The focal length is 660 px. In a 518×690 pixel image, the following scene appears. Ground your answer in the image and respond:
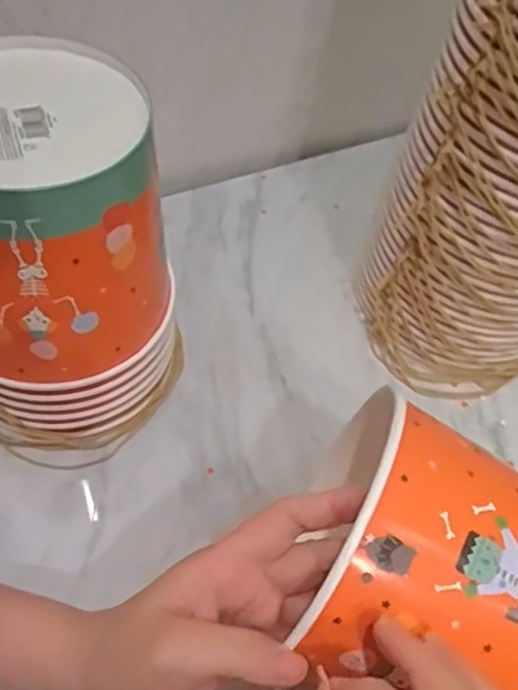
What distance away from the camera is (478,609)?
27.5 cm

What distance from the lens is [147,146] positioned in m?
0.353

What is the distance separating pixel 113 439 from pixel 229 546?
7.66 inches

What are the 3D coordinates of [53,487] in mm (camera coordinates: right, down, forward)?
(-141, 99, 426)

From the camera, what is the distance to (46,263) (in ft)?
1.116

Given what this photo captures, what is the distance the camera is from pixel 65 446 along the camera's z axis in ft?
1.459

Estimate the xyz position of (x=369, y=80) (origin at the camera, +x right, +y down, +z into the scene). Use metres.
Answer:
(0.093, -0.228, 0.645)

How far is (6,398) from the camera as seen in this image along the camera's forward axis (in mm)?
414

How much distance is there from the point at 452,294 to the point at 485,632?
0.254m

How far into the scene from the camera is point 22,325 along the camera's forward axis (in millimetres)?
366

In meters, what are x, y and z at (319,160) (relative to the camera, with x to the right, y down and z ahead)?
(0.052, -0.167, 0.668)

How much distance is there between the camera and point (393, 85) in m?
0.658

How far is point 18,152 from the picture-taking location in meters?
0.343

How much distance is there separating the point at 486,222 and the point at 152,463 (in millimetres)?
262

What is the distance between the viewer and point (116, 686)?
0.851 ft

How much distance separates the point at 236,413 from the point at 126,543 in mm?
128
